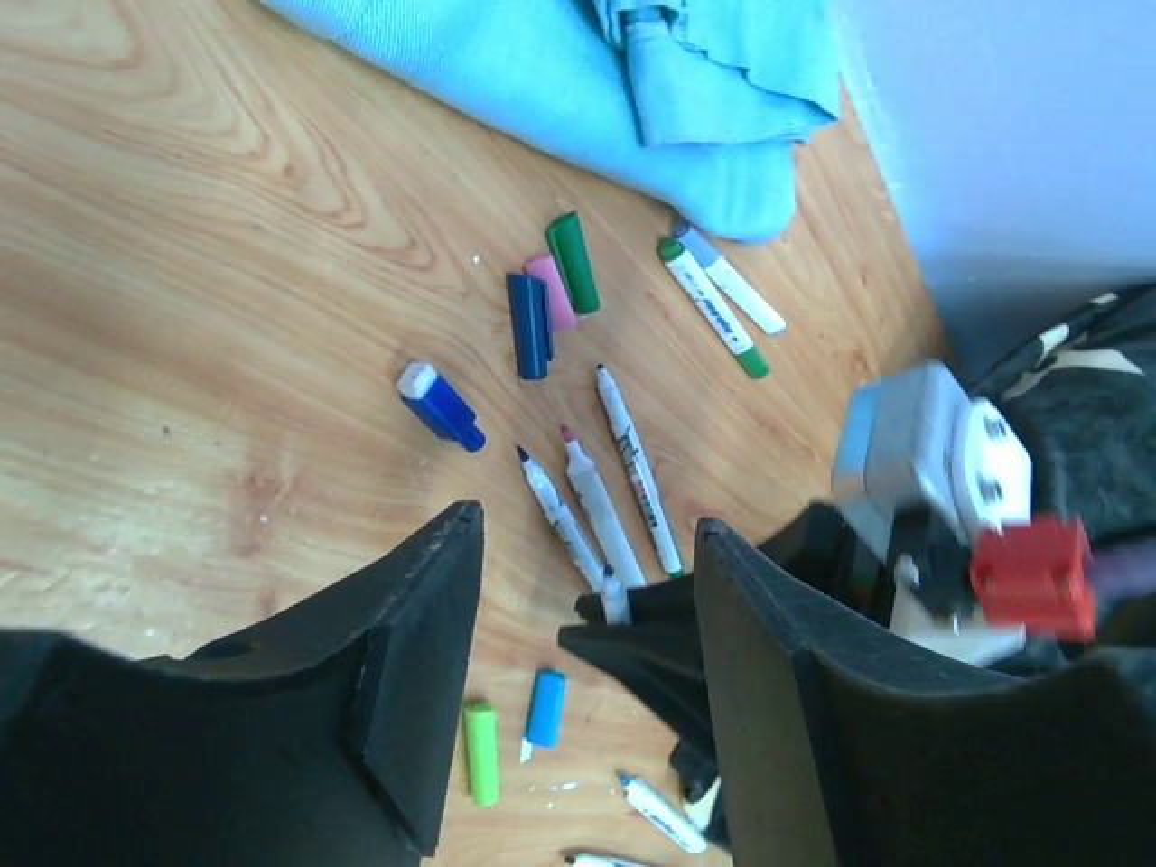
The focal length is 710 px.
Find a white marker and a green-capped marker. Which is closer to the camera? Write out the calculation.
White marker: at (643, 799), depth ≈ 37.2 cm
Green-capped marker: at (564, 233), depth ≈ 28.7 cm
Comparison: 28.7 < 37.2
Closer: green-capped marker
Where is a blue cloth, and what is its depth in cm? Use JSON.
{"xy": [689, 100], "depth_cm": 29.5}
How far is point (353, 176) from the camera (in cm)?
22.3
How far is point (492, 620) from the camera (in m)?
0.285
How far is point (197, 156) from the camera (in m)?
0.188
